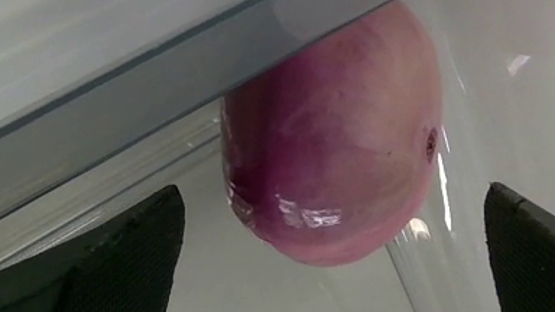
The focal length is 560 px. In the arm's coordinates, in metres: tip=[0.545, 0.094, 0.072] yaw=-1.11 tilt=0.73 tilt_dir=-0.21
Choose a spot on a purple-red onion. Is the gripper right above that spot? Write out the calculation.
Purple-red onion: at (334, 142)
Where the gripper would land: (327, 189)
Gap right in the image: about -0.004 m
Gap up in the image: about 0.019 m
Image right, in the arm's axes = (cos(yaw), sin(yaw)) = (cos(-1.11), sin(-1.11)) = (0.445, -0.896)
Image up, in the arm's axes = (-sin(yaw), cos(yaw)) = (0.896, 0.445)
Move = gap right * image right + gap up * image up = -0.004 * (0.445, -0.896) + 0.019 * (0.896, 0.445) = (0.015, 0.012) m
Goal = tip + move = (0.545, 0.094) + (0.015, 0.012) = (0.560, 0.106) m
Length of the move = sqrt(0.015^2 + 0.012^2) = 0.019 m
Lined up (within 0.02 m)? 0.019 < 0.02, so yes
